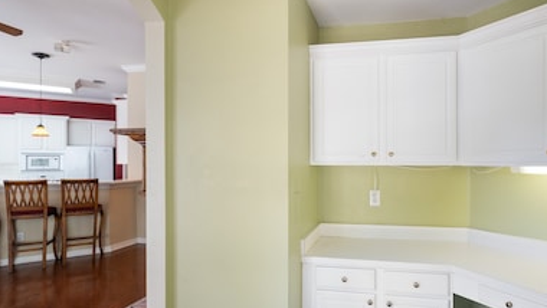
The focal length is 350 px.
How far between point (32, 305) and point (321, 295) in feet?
9.44

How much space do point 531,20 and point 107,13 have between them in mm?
3231

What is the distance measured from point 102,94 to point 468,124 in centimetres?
670

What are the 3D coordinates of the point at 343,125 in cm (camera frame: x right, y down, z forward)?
(48, -18, 226)

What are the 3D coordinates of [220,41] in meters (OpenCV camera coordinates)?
(-0.26, -0.62, 2.01)

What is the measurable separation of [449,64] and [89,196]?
15.2ft

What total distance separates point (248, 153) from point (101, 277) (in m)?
3.19

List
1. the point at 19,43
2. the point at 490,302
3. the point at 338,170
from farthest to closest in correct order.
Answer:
the point at 19,43 > the point at 338,170 > the point at 490,302

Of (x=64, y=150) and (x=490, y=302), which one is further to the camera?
(x=64, y=150)

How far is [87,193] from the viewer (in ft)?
16.3

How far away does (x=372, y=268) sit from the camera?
6.45 ft

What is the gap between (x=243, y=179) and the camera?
195 centimetres

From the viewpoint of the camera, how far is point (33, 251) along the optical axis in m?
4.89

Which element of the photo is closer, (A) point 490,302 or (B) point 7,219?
(A) point 490,302

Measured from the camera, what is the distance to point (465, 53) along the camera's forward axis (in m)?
1.98

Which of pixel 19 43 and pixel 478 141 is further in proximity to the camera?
pixel 19 43

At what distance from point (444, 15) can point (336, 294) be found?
204 centimetres

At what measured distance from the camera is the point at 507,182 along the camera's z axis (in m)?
2.07

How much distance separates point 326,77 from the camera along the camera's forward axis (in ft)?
7.55

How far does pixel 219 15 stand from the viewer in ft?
6.61

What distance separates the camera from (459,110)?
6.58 ft

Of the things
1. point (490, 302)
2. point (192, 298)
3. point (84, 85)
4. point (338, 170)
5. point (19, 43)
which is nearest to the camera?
point (490, 302)

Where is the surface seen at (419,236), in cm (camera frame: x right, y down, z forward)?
(107, 60, 238)
